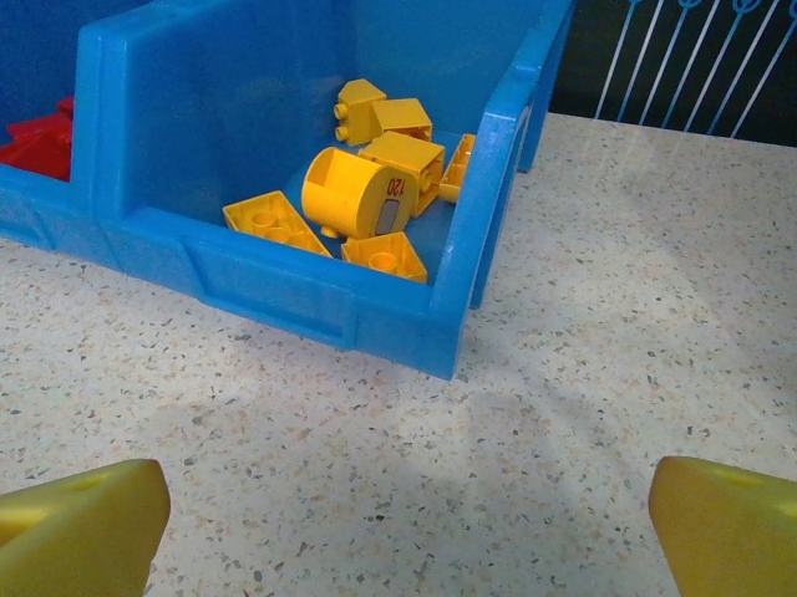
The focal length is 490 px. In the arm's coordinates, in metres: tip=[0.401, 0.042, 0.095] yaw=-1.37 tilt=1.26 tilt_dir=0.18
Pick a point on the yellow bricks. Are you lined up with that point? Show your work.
Yellow bricks: at (399, 151)
Going straight down, the gripper lands: below the image
Offset right in the image ≈ 0.001 m
Offset up in the image ≈ 0.214 m
Image right, in the arm's axes = (cos(yaw), sin(yaw)) = (cos(-1.37), sin(-1.37)) = (0.199, -0.980)
Image up, in the arm's axes = (-sin(yaw), cos(yaw)) = (0.980, 0.199)
Move = offset right * image right + offset up * image up = 0.001 * (0.199, -0.980) + 0.214 * (0.980, 0.199) = (0.210, 0.042) m
Goal = tip + move = (0.401, 0.042) + (0.210, 0.042) = (0.611, 0.084) m
Distance to move = sqrt(0.210^2 + 0.042^2) = 0.214 m
Lined up (within 0.02 m)? 0.214 >= 0.02, so no
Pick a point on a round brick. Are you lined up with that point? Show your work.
Round brick: at (350, 193)
Going straight down, the gripper lands: below the image
Offset right in the image ≈ -0.022 m
Offset up in the image ≈ 0.152 m
Image right, in the arm's axes = (cos(yaw), sin(yaw)) = (cos(-1.37), sin(-1.37)) = (0.199, -0.980)
Image up, in the arm's axes = (-sin(yaw), cos(yaw)) = (0.980, 0.199)
Move = offset right * image right + offset up * image up = -0.022 * (0.199, -0.980) + 0.152 * (0.980, 0.199) = (0.145, 0.052) m
Goal = tip + move = (0.401, 0.042) + (0.145, 0.052) = (0.546, 0.094) m
Distance to move = sqrt(0.145^2 + 0.052^2) = 0.154 m
Lined up (within 0.02 m)? 0.154 >= 0.02, so no
